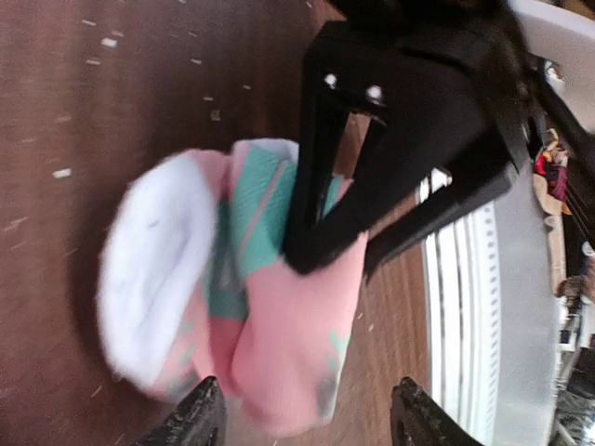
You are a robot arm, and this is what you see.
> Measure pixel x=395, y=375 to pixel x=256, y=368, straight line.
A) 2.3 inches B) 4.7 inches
B
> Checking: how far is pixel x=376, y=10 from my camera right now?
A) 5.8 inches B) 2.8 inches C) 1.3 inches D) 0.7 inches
B
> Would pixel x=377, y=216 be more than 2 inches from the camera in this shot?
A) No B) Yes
B
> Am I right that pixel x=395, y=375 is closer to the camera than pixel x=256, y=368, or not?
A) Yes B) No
B
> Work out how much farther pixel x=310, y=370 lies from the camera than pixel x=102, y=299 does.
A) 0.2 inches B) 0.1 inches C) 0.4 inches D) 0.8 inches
D
